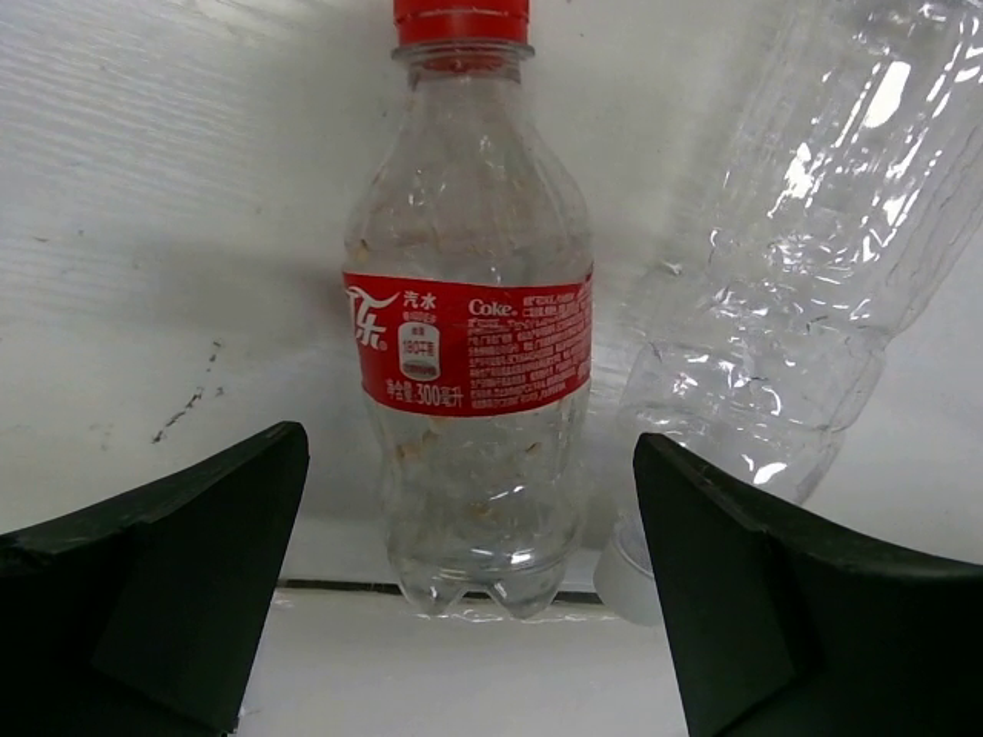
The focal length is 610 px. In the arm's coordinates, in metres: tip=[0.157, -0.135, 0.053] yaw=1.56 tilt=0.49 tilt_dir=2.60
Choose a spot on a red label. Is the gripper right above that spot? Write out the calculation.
Red label: pixel (449, 349)
Spot straight below the gripper: (466, 441)
Error right in the image ≈ -0.005 m
Error up in the image ≈ 0.029 m
Image right, in the arm's axes = (cos(yaw), sin(yaw)) = (cos(1.56), sin(1.56)) = (0.011, 1.000)
Image up, in the arm's axes = (-sin(yaw), cos(yaw)) = (-1.000, 0.011)
Move = error right × image right + error up × image up = -0.005 × (0.011, 1.000) + 0.029 × (-1.000, 0.011) = (-0.029, -0.005) m
New position = tip + move = (0.157, -0.135) + (-0.029, -0.005) = (0.128, -0.140) m
Distance to move = √((-0.029)² + (-0.005)²) = 0.029 m
Lined up (within 0.02 m)? 0.029 ≥ 0.02, so no
